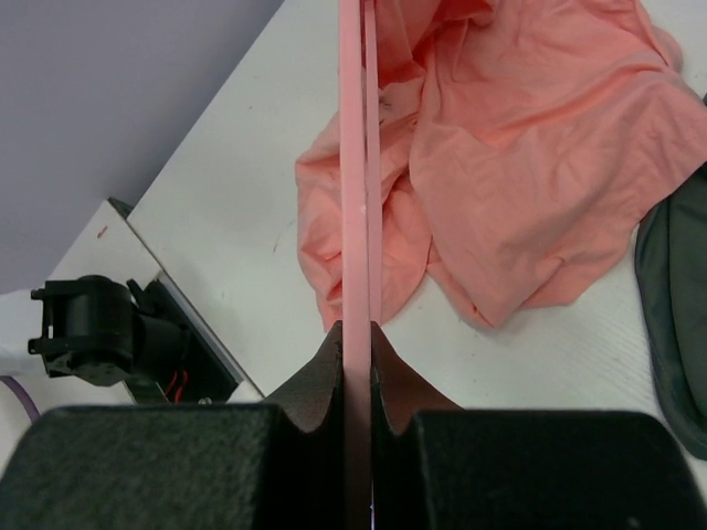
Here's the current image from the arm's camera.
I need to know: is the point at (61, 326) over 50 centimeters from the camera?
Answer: No
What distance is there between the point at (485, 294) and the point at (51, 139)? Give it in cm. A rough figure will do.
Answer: Around 57 centimeters.
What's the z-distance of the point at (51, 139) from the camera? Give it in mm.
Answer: 550 millimeters or so.
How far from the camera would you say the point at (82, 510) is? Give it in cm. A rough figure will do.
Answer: Somewhere near 3 centimeters.
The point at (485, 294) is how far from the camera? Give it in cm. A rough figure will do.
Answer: Around 31 centimeters.
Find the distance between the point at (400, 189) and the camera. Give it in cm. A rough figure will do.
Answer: Looks like 42 centimeters.
